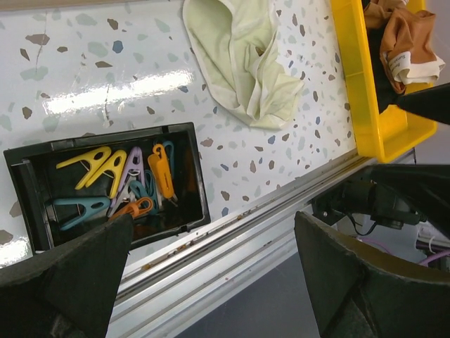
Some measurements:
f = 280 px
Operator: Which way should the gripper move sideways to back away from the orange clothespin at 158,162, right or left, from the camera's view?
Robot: right
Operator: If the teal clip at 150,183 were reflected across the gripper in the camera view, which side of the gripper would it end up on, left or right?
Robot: right
